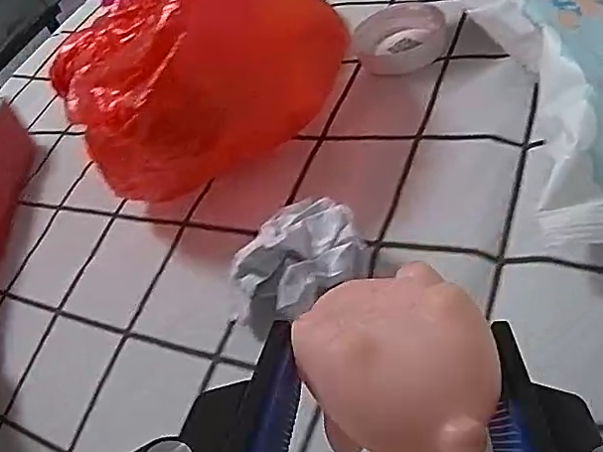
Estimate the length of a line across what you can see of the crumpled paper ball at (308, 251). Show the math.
Actual span ≈ 3.7 cm
Edges: (241, 294), (354, 222)
Apparent span = √((354 − 241)² + (294 − 222)²) = 134 px
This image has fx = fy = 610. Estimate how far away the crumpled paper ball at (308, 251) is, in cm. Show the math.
Depth = focal length × actual span / apparent span = 610 × 3.7 / 134 = 16.8 cm
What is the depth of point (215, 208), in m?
0.219
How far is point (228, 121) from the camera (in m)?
0.184
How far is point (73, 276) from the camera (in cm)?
21.5
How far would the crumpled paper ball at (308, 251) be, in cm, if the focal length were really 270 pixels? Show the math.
Depth = focal length × actual span / apparent span = 270 × 3.7 / 134 = 7.5 cm
